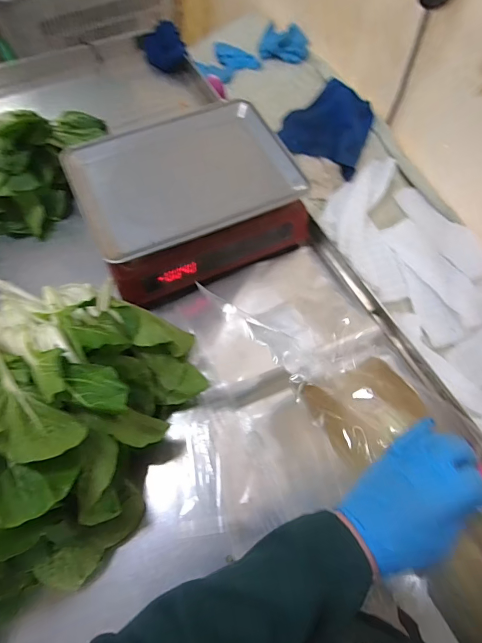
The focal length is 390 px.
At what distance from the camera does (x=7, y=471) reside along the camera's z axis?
1.179 feet

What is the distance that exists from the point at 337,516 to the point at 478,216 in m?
0.61

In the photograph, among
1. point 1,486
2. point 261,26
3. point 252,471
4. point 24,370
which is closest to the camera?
point 1,486

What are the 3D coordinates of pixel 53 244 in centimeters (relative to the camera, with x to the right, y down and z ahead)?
(-33.3, -13.8, 68.7)

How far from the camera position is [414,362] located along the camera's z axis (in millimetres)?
577

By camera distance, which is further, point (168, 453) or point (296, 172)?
point (296, 172)

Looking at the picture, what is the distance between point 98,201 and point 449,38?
1.975ft

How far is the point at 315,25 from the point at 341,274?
0.67 meters

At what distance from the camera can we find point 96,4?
45.35 inches

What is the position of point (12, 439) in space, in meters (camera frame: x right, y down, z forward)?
(-0.217, 0.112, 0.367)

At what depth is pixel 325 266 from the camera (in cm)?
67.2

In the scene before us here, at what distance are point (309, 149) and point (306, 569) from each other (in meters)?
0.72

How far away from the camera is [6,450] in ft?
1.17

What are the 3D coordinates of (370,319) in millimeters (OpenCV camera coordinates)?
(204, -4, 610)

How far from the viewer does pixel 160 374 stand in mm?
528

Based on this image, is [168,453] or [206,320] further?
[206,320]

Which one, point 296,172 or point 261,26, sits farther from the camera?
point 261,26

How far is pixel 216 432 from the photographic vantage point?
20.63 inches

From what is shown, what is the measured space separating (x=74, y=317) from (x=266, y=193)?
0.33 metres

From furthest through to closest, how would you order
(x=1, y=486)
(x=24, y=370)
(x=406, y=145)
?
(x=406, y=145) → (x=24, y=370) → (x=1, y=486)

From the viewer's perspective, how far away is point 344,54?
33.57 inches

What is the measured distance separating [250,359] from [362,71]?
2.212 ft

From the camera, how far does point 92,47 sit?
88.6 centimetres
